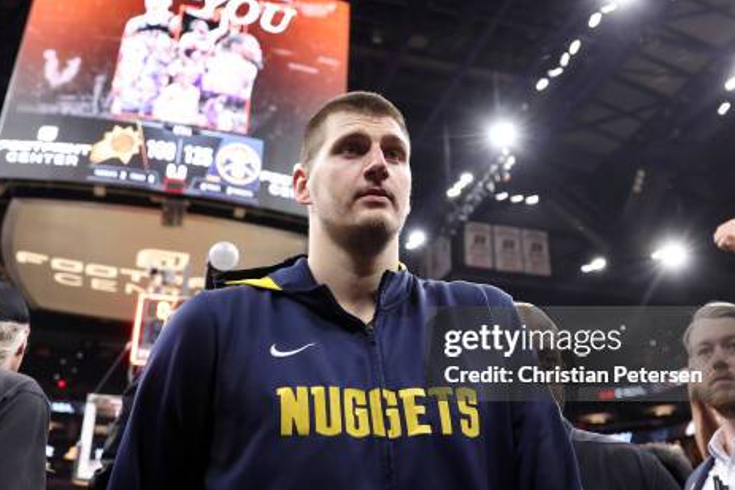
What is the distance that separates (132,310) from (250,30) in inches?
194

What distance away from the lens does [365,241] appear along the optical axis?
1888mm

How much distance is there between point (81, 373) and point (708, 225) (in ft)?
49.2

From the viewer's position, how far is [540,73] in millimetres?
10291

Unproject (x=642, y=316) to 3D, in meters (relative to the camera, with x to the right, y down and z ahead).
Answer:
(0.82, 0.21, 2.13)

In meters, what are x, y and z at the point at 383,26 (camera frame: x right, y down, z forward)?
(0.27, -3.78, 12.08)

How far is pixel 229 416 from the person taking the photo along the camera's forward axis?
1590 millimetres

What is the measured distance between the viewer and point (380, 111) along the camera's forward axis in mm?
2055

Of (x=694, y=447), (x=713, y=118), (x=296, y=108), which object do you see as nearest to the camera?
(x=694, y=447)

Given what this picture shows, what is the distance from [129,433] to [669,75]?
1109 cm

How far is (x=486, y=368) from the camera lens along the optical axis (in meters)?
1.73

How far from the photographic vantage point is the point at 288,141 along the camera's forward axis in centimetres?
806

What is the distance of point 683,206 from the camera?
12513 mm

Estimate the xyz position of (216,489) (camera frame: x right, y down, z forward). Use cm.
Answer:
(-33, 54, 153)

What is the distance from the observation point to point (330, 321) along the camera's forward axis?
1791 mm

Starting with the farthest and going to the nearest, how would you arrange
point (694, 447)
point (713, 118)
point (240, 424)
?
point (713, 118) > point (694, 447) > point (240, 424)

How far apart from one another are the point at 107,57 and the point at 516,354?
24.2ft

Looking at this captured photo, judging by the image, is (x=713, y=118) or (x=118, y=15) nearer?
(x=118, y=15)

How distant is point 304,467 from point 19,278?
9367 millimetres

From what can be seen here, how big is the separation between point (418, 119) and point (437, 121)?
533 millimetres

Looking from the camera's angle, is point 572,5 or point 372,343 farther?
point 572,5

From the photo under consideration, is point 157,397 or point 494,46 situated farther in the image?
point 494,46

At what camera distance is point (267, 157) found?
25.6 feet
